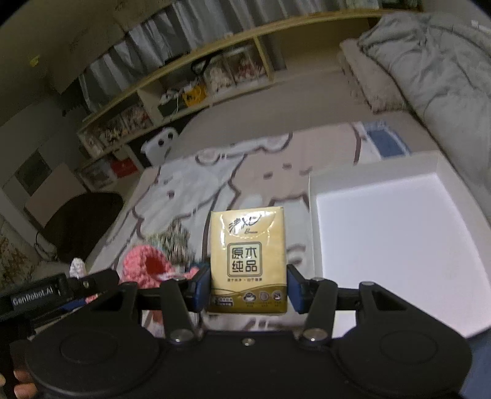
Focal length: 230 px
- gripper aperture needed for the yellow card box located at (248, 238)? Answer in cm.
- Best guess: 4.2 centimetres.
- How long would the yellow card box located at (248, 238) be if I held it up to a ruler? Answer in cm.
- I make the yellow card box located at (248, 238) about 5.9 centimetres.
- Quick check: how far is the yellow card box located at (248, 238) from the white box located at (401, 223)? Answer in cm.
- Roughly 29.4 centimetres.
